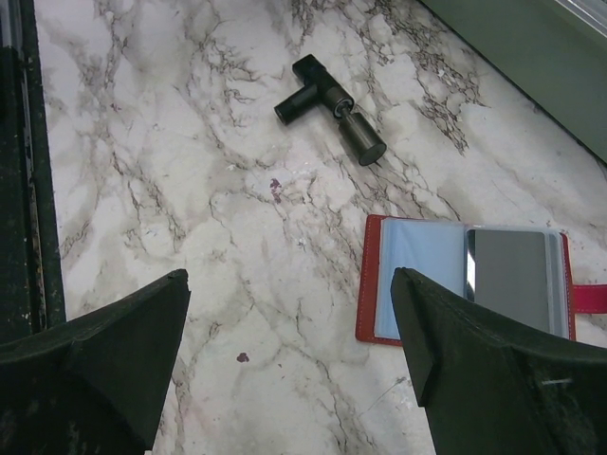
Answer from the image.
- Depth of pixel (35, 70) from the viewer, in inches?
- 16.6in
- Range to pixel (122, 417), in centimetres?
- 9.6cm
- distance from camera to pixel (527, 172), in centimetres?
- 31.9cm
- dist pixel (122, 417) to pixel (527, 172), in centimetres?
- 34.3cm
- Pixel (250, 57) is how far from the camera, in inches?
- 15.4in
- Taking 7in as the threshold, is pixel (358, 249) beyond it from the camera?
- yes
